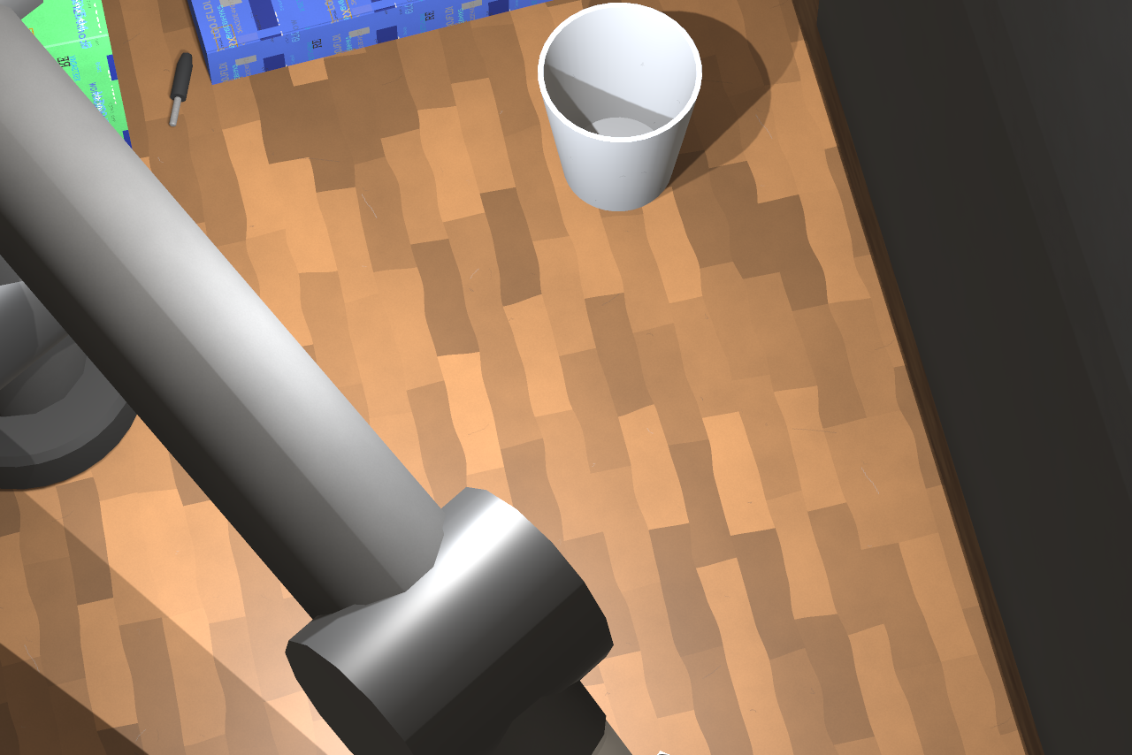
How far is the cup at (619,95) from where the picture was taken?
It's about 2.03m away.

Give me the depth of the plug at (180,85).
Around 2.05m.

Estimate how far from the lens the point at (176,623) is.
Looks like 1.91m.

